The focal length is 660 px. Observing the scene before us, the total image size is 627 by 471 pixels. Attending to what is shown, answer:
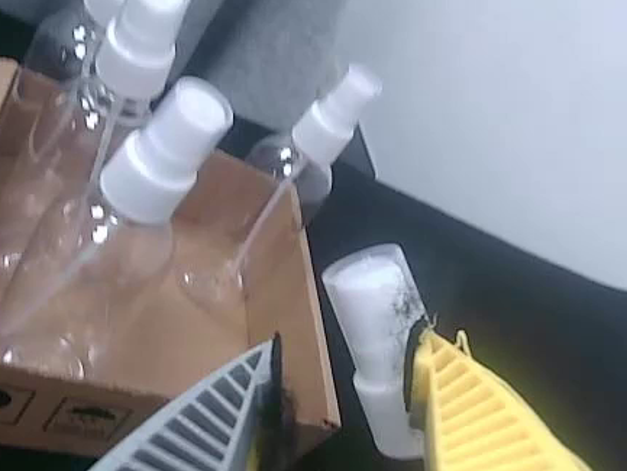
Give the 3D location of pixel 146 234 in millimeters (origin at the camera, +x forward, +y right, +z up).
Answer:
(212, -52, 0)

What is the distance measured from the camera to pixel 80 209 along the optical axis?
21.3 cm

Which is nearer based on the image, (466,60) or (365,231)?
(365,231)

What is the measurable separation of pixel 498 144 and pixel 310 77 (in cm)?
63.6

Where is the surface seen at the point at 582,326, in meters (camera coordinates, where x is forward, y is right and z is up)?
(0.588, 0.247, -0.084)

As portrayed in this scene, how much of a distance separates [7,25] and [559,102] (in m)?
0.806

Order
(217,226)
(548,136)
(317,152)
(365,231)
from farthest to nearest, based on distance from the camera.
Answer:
(548,136), (365,231), (217,226), (317,152)

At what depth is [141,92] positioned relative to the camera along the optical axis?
235 mm

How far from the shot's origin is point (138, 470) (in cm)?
9.1

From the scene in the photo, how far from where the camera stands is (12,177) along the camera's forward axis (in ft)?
1.018

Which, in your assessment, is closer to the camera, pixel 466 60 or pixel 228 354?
pixel 228 354

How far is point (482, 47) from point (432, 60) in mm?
136

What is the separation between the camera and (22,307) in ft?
0.905

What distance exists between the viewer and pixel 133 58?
0.734 ft

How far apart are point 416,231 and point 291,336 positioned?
0.831ft

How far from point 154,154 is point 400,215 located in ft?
1.182

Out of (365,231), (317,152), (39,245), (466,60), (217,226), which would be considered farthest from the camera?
(466,60)

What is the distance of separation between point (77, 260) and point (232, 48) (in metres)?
0.331

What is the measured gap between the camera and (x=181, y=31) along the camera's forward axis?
1.650 feet

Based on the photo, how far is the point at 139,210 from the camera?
0.202 meters

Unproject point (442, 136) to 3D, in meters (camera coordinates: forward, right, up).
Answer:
(1.203, 0.237, 0.181)

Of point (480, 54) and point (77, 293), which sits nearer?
point (77, 293)

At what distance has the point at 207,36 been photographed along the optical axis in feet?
1.707
